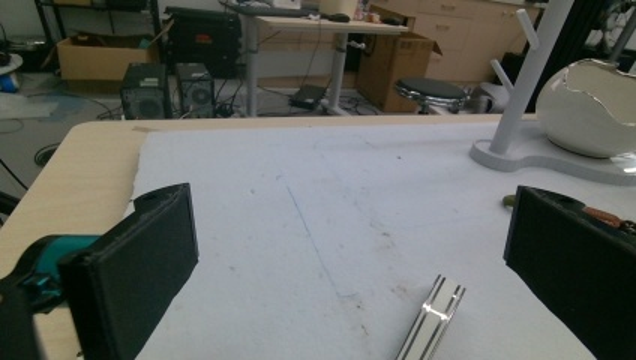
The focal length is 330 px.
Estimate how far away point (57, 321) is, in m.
0.178
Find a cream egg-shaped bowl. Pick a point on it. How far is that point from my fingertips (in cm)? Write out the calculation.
Where the fingertips would meet: pixel (345, 201), depth ≈ 11.4 cm
Cream egg-shaped bowl: pixel (585, 101), depth ≈ 37.3 cm
Ahead = object depth - fingertip depth = 37.3 - 11.4 = 25.9 cm
Right of the fingertips ≈ 30.0 cm
Down from the fingertips ≈ -9.9 cm
Distance = √(ahead² + right² + down²) = √(25.9² + 30.0² + (-9.9)²) = 40.9 cm
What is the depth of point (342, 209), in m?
0.286
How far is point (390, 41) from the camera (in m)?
2.221
